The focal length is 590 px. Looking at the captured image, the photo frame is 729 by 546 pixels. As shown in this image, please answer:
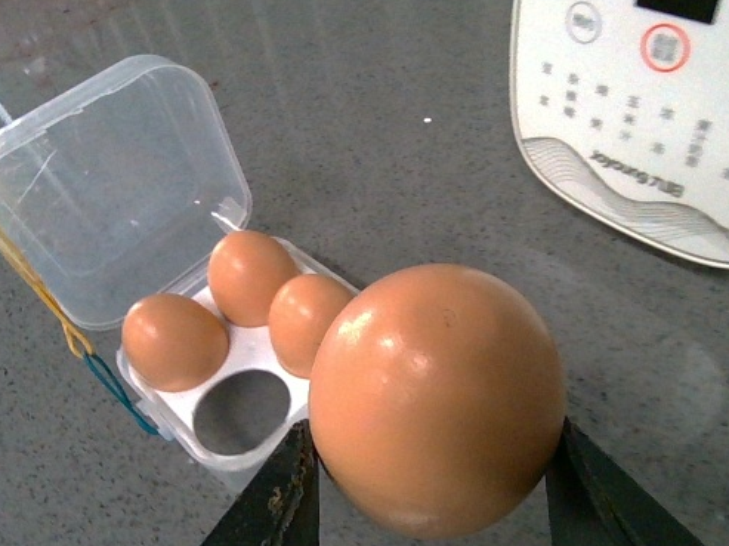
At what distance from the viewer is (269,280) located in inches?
10.74

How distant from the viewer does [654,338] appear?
0.860 feet

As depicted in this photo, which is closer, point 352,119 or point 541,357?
point 541,357

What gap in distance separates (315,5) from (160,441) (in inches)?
18.28

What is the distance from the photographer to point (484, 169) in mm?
373

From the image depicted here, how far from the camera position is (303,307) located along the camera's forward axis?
0.798ft

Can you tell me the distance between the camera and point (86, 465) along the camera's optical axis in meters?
0.276

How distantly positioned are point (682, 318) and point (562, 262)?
0.209ft

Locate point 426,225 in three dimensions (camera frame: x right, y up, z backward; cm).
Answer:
(3.6, 2.7, -34.9)

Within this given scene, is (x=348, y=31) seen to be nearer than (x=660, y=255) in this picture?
No

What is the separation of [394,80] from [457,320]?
0.410 meters

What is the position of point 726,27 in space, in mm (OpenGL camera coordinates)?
(128, 87, -211)

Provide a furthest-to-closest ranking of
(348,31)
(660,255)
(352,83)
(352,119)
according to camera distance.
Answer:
1. (348,31)
2. (352,83)
3. (352,119)
4. (660,255)

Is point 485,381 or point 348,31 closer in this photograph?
point 485,381

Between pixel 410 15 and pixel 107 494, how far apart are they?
45.0 cm

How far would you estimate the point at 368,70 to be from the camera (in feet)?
1.578

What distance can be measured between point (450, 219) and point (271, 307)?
13.9cm

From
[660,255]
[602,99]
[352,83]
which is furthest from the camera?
[352,83]

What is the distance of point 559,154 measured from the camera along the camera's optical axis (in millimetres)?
300

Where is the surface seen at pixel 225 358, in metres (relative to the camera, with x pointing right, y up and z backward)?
(-0.064, -0.039, -0.268)

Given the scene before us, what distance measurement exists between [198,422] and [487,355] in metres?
0.194

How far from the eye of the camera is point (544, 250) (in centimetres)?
31.4

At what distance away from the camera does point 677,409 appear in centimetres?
23.7
